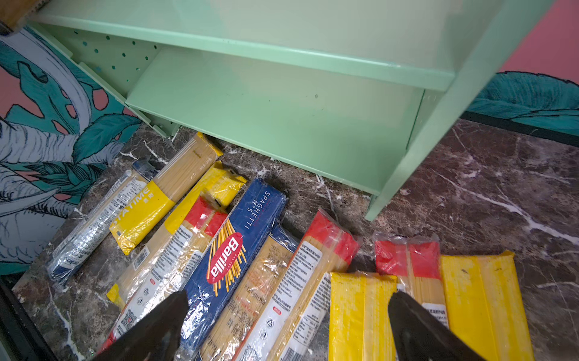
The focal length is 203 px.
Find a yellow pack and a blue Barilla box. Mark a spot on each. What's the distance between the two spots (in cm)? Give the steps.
Yellow pack: pixel (360, 312), depth ≈ 26.9 cm
Blue Barilla box: pixel (231, 259), depth ≈ 33.5 cm
Gap across the image ≈ 19.4 cm
Depth gap = 33.5 - 26.9 = 6.6 cm
Total distance = √(gap across the image² + depth gap²) = √(19.4² + 6.6²) = 20.5 cm
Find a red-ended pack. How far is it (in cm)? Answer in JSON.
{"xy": [313, 265], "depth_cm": 30.1}
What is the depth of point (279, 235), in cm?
34.4
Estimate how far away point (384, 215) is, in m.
0.34
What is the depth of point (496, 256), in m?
0.27
